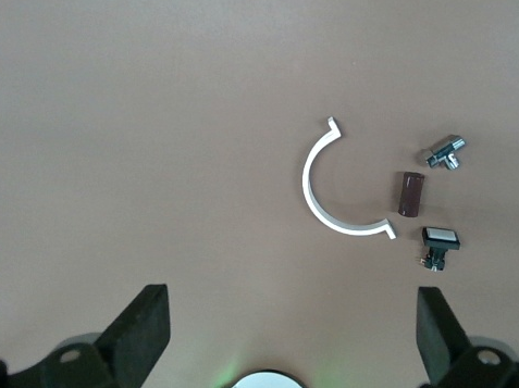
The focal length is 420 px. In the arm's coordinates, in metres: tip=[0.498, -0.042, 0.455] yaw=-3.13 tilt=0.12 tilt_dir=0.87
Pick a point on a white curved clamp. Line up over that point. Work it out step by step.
White curved clamp: at (333, 135)
Going straight down, the gripper lands at: (335, 140)
Error right in the picture ≈ -0.003 m
Error up in the picture ≈ 0.007 m
Picture right, in the arm's axes = (cos(yaw), sin(yaw)) = (cos(-3.13), sin(-3.13)) = (-1.000, -0.012)
Picture up, in the arm's axes = (-sin(yaw), cos(yaw)) = (0.012, -1.000)
Move = error right · picture right + error up · picture up = -0.003 · (-1.000, -0.012) + 0.007 · (0.012, -1.000) = (0.003, -0.007) m
Target = tip + move = (0.498, -0.042) + (0.003, -0.007) = (0.501, -0.049) m
Distance to move = √(0.003² + (-0.007)²) = 0.008 m
Lined up before the move (within 0.02 m)? 0.008 < 0.02, so yes
